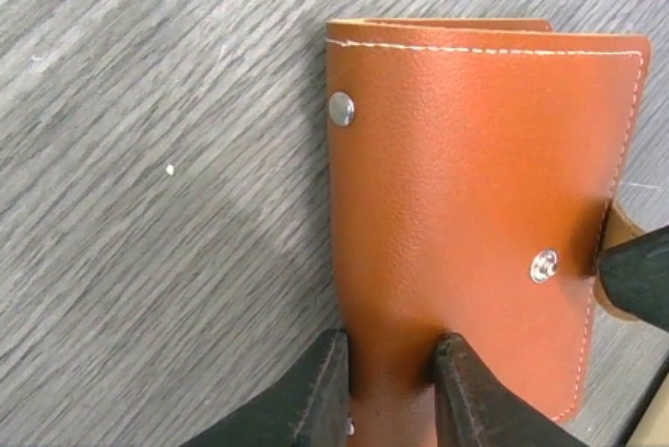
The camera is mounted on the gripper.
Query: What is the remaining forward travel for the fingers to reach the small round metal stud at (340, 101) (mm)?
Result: It's 22 mm.
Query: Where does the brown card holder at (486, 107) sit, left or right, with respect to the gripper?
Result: Right, as far as I can tell.
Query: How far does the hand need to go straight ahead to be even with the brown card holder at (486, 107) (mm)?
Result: Approximately 21 mm.
